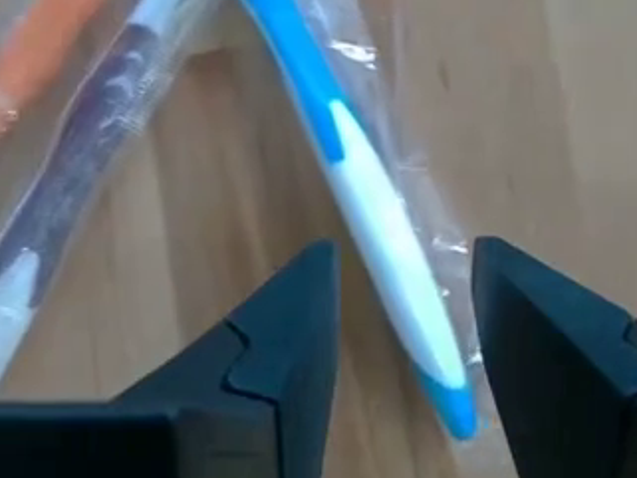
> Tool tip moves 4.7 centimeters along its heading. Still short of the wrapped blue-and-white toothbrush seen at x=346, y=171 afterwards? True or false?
False.
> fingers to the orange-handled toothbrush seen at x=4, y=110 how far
My estimate: 91 millimeters.
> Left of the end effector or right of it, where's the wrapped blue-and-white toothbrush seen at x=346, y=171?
Hmm, left.
